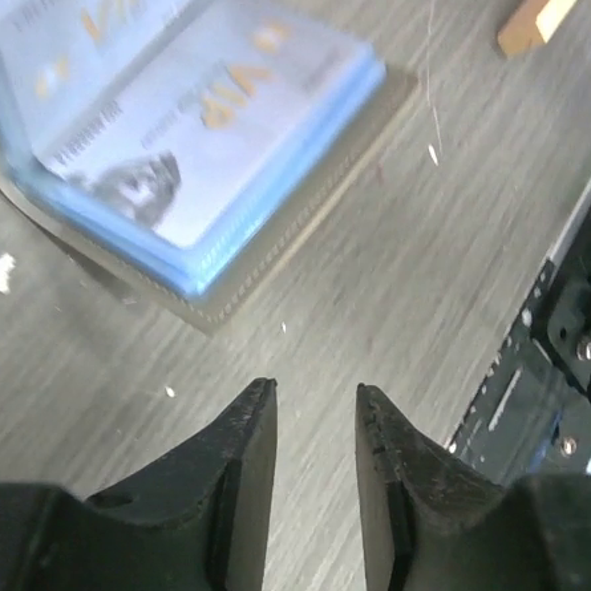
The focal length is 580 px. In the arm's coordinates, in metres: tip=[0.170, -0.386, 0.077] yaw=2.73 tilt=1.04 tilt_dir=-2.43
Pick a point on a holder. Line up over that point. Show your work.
Holder: pixel (185, 120)
Where the gripper would land: (205, 375)
Error right in the image ≈ -0.022 m
Error up in the image ≈ 0.075 m
Image right, in the arm's axes = (cos(yaw), sin(yaw)) = (cos(2.73), sin(2.73)) = (-0.916, 0.400)
Image up, in the arm's axes = (-sin(yaw), cos(yaw)) = (-0.400, -0.916)
Move = error right × image right + error up × image up = -0.022 × (-0.916, 0.400) + 0.075 × (-0.400, -0.916) = (-0.010, -0.077) m
Target = tip + move = (0.170, -0.386) + (-0.010, -0.077) = (0.160, -0.463) m
Distance to move = √((-0.010)² + (-0.077)²) = 0.078 m
Lined up before moving (within 0.02 m)? 0.078 ≥ 0.02, so no
